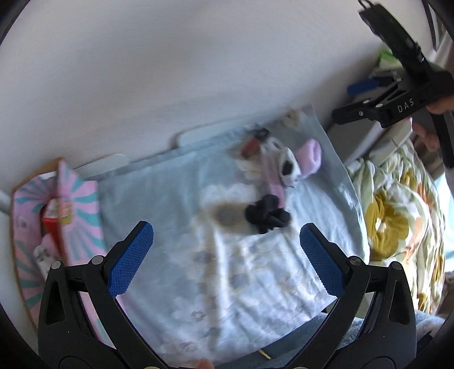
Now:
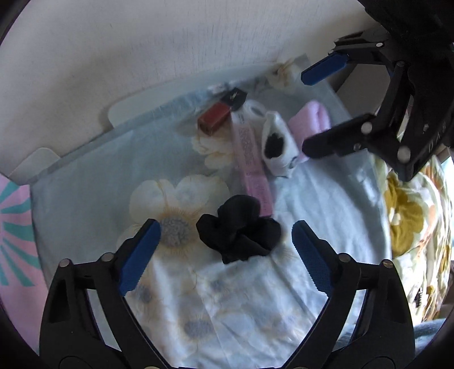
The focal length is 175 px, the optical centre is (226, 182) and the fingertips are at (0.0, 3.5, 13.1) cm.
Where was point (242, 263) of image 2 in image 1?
[267, 234]
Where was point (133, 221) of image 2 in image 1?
[201, 210]
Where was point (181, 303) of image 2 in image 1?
[230, 262]
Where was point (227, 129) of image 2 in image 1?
[258, 156]
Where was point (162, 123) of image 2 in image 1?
[216, 148]
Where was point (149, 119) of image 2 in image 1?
[207, 145]
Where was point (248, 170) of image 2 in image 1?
[271, 181]
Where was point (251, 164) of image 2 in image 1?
[273, 178]
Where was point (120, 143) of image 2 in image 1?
[186, 159]
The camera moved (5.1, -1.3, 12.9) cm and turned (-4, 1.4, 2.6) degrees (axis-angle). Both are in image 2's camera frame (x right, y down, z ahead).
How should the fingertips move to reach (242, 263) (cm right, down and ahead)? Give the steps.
In image 1: (267, 234)
Lens distortion: small
Without the rotation = (267, 234) rotated by (4, -1.4, -2.6) degrees = (264, 219)
Shift in y = 219 - 263 = -44 px
Pixels from centre = 219 - 182 = 37 px
Depth = (focal length × move down - pixels from centre × move ahead) / shift = (175 × (-1.3) - 37 × 12.9) / (-44) = (-227.5 - 477.3) / (-44) = -704.8 / (-44) = 16.0 cm
Right of the camera ≈ 1.5 cm
Down from the camera ≈ 8.1 cm
Offset = (right, down, depth) - fingertips = (1.5, 8.1, 16.0) - (0.0, 3.5, 13.1) = (1.5, 4.6, 2.9) cm
Is that point where the fingertips would close? no
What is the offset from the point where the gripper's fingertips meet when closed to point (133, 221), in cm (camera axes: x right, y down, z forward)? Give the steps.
In image 1: (201, 210)
Lens distortion: too large to triangulate
Depth ≈ 16.8 cm
Right of the camera ≈ -10.2 cm
Down from the camera ≈ 4.3 cm
Offset = (right, down, depth) - fingertips = (-10.2, 4.3, 16.8) - (0.0, 3.5, 13.1) = (-10.2, 0.8, 3.7) cm
Is that point where the fingertips would close? no
